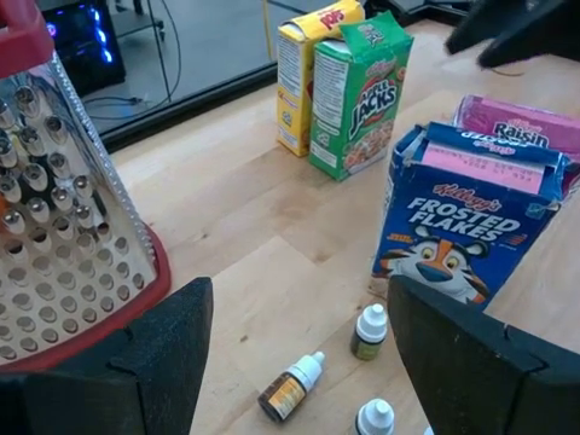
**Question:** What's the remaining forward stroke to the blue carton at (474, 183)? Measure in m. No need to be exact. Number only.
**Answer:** 0.09

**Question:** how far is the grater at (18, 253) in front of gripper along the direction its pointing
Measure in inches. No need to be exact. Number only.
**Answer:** 4

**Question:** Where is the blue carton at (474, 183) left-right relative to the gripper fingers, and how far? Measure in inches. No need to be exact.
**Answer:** 4 right

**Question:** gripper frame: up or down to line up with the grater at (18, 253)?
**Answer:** down

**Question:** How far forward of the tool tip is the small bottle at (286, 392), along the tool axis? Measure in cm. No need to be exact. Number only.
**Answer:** 8

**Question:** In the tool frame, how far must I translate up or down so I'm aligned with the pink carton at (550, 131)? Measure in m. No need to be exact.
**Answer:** 0.03 up

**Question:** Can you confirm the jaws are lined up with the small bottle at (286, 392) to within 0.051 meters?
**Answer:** No

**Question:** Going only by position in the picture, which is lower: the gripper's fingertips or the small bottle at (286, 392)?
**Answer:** The small bottle at (286, 392)

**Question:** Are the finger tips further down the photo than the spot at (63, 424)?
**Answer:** No

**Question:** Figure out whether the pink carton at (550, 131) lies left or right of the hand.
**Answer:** right

